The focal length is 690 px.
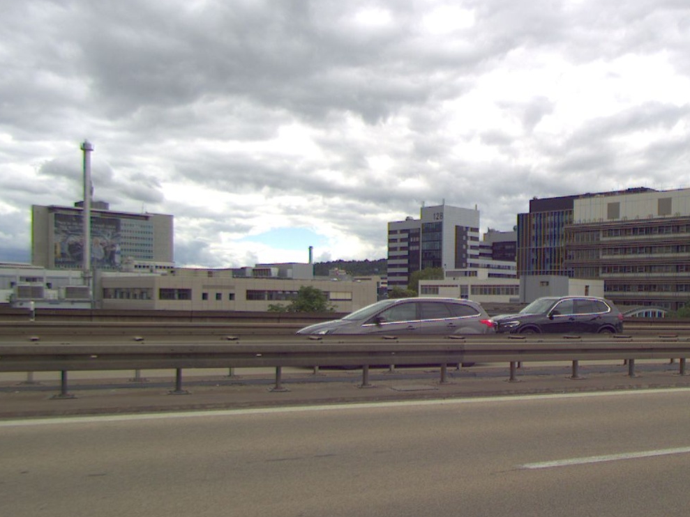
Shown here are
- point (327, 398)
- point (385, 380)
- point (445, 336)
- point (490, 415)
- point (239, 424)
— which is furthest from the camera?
point (445, 336)

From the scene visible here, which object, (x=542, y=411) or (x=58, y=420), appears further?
(x=542, y=411)

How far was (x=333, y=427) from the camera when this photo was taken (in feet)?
24.2

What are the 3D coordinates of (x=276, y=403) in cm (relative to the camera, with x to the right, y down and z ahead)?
(-83, 175, 880)

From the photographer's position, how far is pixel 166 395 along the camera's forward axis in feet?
29.6

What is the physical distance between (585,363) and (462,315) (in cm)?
305

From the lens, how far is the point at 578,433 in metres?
6.85

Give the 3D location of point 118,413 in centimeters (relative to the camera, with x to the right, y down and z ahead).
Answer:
(-242, 165, 804)

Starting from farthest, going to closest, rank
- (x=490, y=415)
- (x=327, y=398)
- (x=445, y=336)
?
(x=445, y=336) → (x=327, y=398) → (x=490, y=415)

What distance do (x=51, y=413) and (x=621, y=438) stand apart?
6.14m

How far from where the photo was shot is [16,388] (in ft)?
31.0

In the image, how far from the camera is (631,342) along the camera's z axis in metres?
11.9

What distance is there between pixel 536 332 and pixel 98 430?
8.68m

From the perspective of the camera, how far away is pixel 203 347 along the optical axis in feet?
31.6

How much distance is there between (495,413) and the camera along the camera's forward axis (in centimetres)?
806

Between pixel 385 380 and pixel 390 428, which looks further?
pixel 385 380

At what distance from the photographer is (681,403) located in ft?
28.9

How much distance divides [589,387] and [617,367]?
2.55 m

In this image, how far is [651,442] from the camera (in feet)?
20.9

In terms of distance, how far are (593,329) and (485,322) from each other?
93.2 inches

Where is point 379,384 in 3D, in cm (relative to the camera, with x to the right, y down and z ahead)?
(52, 177, 1009)

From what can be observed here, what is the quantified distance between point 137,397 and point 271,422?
2.08m

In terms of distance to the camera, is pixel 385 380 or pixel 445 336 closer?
pixel 385 380
